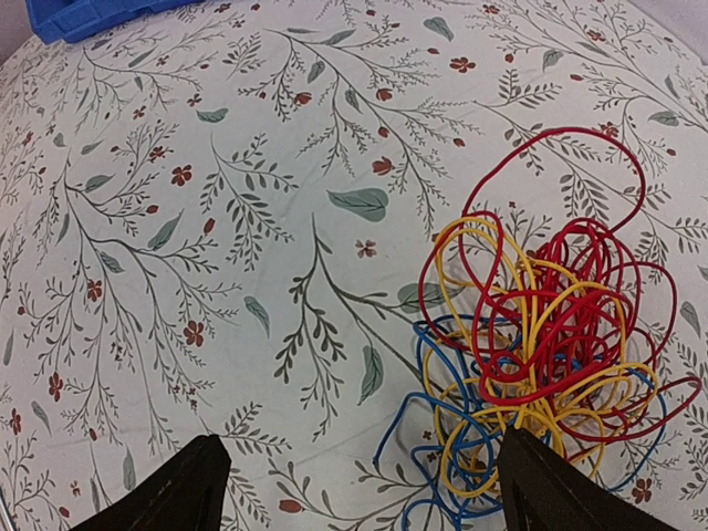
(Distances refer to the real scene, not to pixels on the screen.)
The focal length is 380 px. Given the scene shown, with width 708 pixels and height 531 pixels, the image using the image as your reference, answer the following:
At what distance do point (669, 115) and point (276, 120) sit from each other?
11.13 inches

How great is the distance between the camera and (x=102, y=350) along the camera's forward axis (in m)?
0.192

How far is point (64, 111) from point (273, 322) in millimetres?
327

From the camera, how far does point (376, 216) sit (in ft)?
0.641

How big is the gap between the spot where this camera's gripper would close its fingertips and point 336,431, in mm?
75

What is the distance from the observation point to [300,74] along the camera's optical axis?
0.781 feet

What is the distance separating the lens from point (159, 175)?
227mm

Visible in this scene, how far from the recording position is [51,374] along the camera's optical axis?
0.191 metres

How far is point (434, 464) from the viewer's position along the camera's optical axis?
15.3 cm

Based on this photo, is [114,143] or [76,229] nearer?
[76,229]

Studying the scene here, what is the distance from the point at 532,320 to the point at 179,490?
120 millimetres

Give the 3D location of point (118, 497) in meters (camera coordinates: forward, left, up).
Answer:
(0.161, 0.139, -0.137)

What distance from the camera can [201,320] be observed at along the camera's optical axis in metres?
0.189

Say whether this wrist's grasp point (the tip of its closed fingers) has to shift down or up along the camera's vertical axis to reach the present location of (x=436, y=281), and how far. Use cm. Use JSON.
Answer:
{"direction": "up", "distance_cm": 4.3}

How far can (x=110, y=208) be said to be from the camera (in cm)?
22.5

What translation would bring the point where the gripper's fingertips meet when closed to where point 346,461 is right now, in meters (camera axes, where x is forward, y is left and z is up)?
(0.065, 0.005, -0.040)

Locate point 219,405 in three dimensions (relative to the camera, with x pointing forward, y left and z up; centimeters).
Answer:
(17.4, 6.9, -7.2)

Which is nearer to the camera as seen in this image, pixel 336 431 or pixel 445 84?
pixel 336 431

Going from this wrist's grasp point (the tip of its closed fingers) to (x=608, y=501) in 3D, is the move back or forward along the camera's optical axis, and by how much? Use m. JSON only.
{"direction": "back", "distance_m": 0.042}

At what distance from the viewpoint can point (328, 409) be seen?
0.167 meters

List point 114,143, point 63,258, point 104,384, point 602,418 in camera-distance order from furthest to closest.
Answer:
point 114,143, point 63,258, point 104,384, point 602,418

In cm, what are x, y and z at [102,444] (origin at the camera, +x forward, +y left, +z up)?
(17.3, 15.2, -10.8)

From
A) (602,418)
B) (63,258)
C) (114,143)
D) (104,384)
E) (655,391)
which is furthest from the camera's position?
(114,143)

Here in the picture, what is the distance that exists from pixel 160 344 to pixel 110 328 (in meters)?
0.043

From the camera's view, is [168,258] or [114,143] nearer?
[168,258]

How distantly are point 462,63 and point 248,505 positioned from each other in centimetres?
29.3

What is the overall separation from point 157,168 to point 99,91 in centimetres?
15.7
